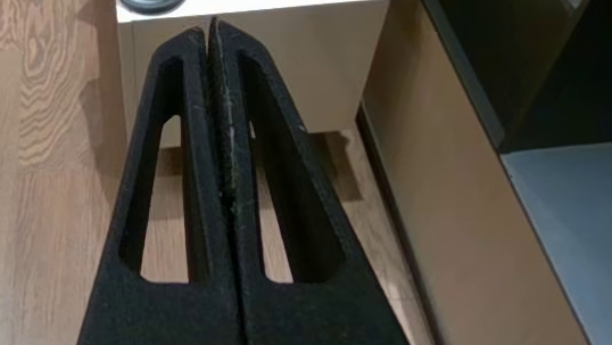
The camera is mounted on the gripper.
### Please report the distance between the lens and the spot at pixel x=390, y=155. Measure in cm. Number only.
130.7

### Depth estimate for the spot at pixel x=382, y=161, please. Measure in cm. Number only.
134.4

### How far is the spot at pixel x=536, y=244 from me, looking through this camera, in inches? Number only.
36.4

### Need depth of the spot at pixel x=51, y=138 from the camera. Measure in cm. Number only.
131.4

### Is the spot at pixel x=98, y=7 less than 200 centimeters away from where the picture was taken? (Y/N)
Y

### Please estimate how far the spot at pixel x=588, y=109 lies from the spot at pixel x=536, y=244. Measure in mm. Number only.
169

